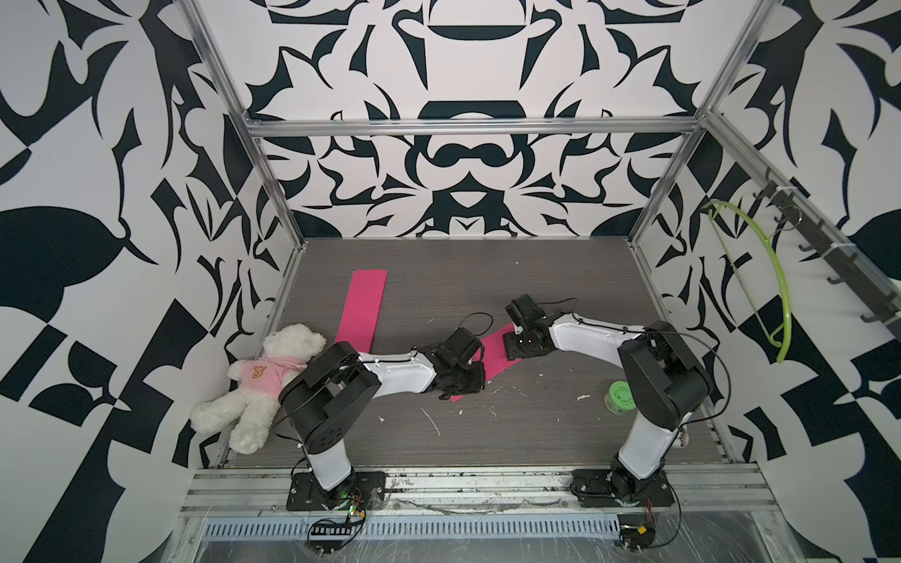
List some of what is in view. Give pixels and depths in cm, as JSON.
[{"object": "green hoop hanger", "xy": [709, 206], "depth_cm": 90.9}]
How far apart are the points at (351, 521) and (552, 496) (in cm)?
42.0
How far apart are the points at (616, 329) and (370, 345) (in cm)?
63.1
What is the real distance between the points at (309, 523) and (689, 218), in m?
1.20
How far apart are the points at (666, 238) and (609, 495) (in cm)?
76.0
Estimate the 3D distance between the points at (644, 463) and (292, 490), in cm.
69.4
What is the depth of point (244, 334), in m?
0.96
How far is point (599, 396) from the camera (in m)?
0.88
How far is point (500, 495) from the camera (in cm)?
75.3
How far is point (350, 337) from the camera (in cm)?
98.1
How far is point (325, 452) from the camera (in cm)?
48.9
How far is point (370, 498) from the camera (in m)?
0.74
